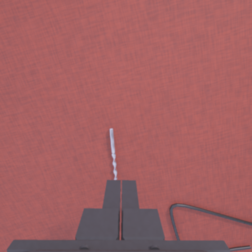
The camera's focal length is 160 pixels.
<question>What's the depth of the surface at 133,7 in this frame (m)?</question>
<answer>0.147 m</answer>
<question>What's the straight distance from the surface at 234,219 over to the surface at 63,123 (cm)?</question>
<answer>25.4 cm</answer>
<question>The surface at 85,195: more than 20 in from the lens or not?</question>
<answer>nope</answer>
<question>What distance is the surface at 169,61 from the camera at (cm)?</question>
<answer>16.1 cm</answer>
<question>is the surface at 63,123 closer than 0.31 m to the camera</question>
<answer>yep</answer>
